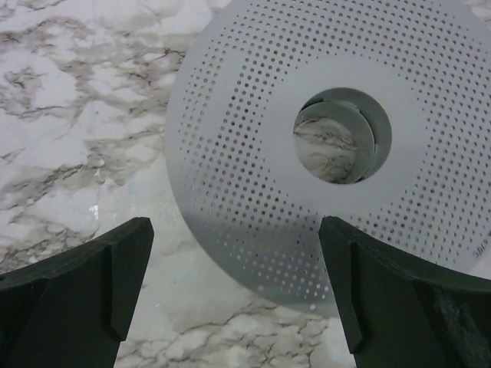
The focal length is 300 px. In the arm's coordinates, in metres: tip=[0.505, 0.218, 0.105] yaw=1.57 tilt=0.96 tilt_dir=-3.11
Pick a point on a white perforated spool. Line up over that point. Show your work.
White perforated spool: at (253, 206)
Where the gripper would land: (237, 224)
Offset right in the picture ≈ 0.009 m
Offset up in the picture ≈ 0.010 m
Picture right, in the arm's axes = (cos(yaw), sin(yaw)) = (cos(1.57), sin(1.57)) = (0.001, 1.000)
Picture up, in the arm's axes = (-sin(yaw), cos(yaw)) = (-1.000, 0.001)
Move = offset right × picture right + offset up × picture up = 0.009 × (0.001, 1.000) + 0.010 × (-1.000, 0.001) = (-0.010, 0.009) m
New position = tip + move = (0.505, 0.218) + (-0.010, 0.009) = (0.495, 0.227) m
Length of the move = √((-0.010)² + 0.009²) = 0.013 m
Lined up before moving (within 0.02 m)? 0.013 < 0.02, so yes
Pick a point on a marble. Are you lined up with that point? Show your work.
Marble: at (89, 68)
Where the gripper would land: (237, 224)
Offset right in the picture ≈ -0.125 m
Offset up in the picture ≈ 0.126 m
Picture right, in the arm's axes = (cos(yaw), sin(yaw)) = (cos(1.57), sin(1.57)) = (0.001, 1.000)
Picture up, in the arm's axes = (-sin(yaw), cos(yaw)) = (-1.000, 0.001)
Move = offset right × picture right + offset up × picture up = -0.125 × (0.001, 1.000) + 0.126 × (-1.000, 0.001) = (-0.126, -0.125) m
New position = tip + move = (0.505, 0.218) + (-0.126, -0.125) = (0.379, 0.093) m
Length of the move = √((-0.126)² + (-0.125)²) = 0.177 m
Lined up (within 0.02 m)? 0.177 ≥ 0.02, so no
